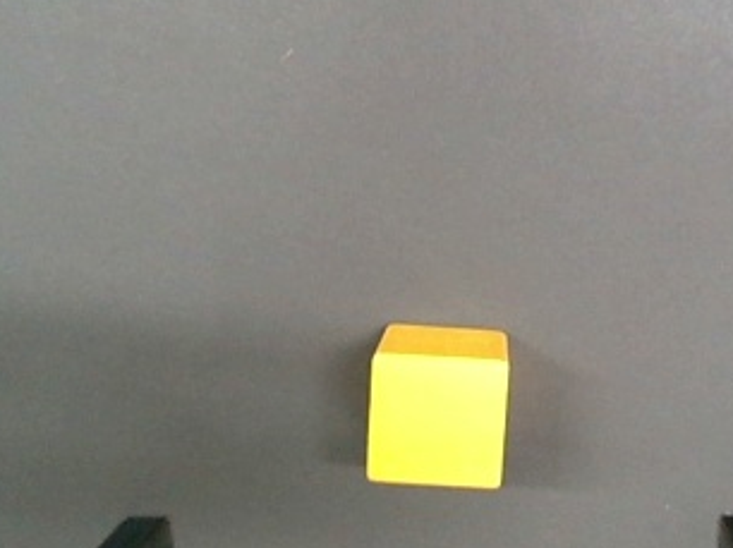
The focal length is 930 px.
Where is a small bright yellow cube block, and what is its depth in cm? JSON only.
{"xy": [437, 374], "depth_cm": 34.0}
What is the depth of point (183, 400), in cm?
38.8
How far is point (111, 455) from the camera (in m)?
0.39
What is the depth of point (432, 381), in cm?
34.0
